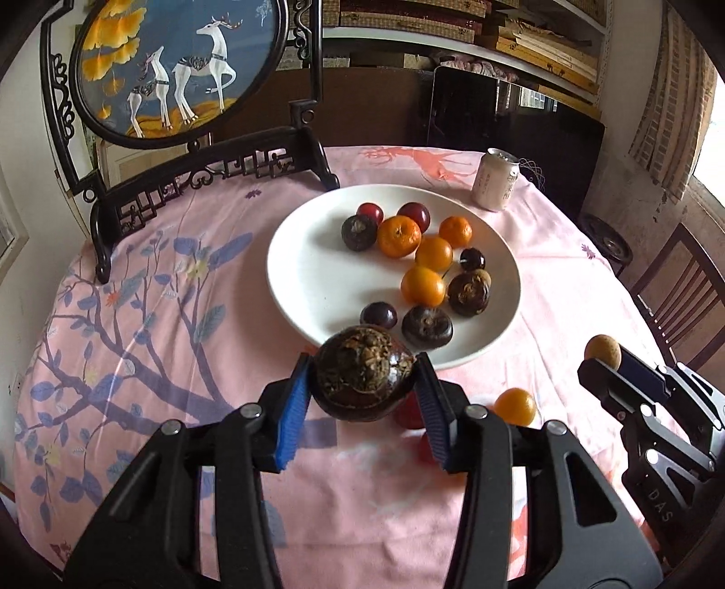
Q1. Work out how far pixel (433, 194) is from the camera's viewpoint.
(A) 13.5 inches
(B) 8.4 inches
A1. A

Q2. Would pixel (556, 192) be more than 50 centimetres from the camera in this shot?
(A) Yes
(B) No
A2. A

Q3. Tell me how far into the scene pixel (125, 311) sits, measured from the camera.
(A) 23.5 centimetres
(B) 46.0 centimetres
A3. A

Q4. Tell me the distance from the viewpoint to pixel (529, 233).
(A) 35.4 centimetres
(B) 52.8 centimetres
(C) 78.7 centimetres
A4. A

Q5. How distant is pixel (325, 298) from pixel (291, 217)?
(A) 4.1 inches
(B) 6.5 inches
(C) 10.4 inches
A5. A

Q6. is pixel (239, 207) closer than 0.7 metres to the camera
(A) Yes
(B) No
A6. A

